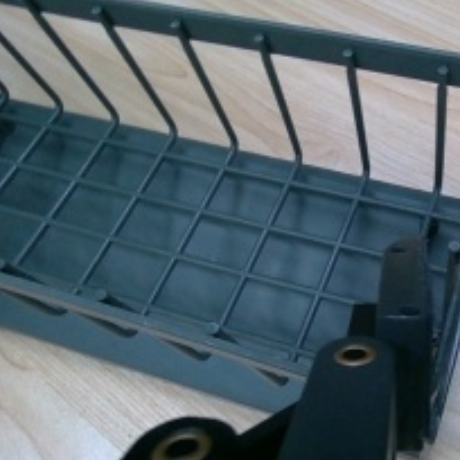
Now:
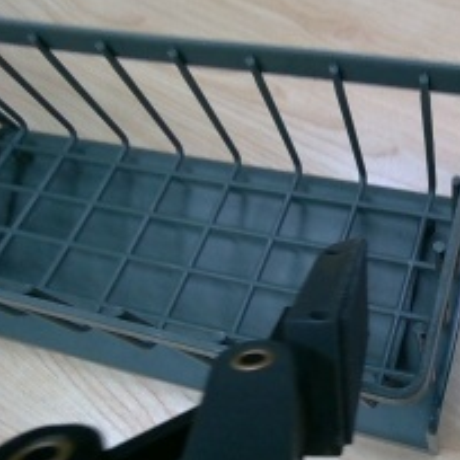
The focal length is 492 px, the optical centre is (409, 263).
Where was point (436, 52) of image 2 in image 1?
hidden
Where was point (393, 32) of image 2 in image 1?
[384, 165]
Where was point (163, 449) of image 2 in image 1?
on the gripper
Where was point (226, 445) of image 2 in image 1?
on the gripper
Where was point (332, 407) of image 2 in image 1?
on the gripper
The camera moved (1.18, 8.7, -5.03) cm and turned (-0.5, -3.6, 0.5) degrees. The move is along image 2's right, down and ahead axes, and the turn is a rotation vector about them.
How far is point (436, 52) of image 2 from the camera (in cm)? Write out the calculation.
Same point in image 1: hidden, so can't triangulate
Depth by eye ≈ 28.0 cm
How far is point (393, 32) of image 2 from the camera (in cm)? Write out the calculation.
Same point in image 1: (384, 165)
Lens distortion: small
With the camera's turn undone = (384, 165) rotated by (0.5, 3.6, -0.5) degrees = (414, 161)
Parallax in y = 161 - 32 = 129 px
Pixels from centre = 161 - 263 = -102 px
Depth = (focal length * move down - pixels from centre * move ahead) / parallax = (492 * 8.7 - (-102) * (-5.03)) / 129 = (4280.4 - 513.06) / 129 = 3767.34 / 129 = 29.2 cm
